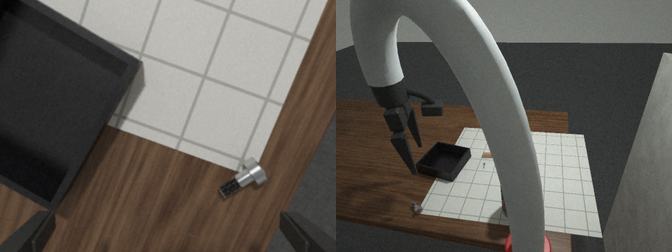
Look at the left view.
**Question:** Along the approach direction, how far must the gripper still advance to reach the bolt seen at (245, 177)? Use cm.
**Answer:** 9.3 centimetres

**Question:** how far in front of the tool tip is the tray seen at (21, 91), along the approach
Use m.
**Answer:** 0.110 metres

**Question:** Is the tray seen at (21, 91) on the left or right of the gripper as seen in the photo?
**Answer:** Left

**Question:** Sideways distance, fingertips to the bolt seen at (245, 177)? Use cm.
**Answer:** 5.8 centimetres right

